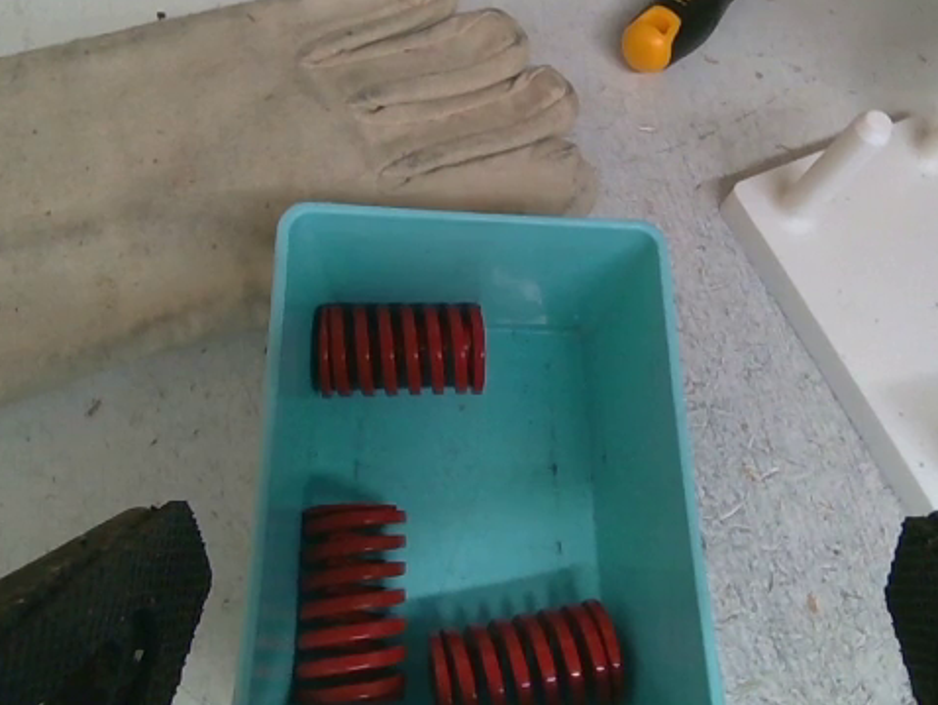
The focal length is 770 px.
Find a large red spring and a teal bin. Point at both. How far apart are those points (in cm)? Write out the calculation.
Large red spring: at (369, 350), depth ≈ 23.9 cm
Teal bin: at (544, 491), depth ≈ 25.5 cm
Offset across the image ≈ 7.3 cm
Depth offset = 25.5 - 23.9 = 1.6 cm
Distance = √(offset across the image² + depth offset²) = √(7.3² + 1.6²) = 7.5 cm
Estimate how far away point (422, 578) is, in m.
0.236
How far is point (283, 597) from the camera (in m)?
0.192
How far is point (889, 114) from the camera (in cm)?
36.2
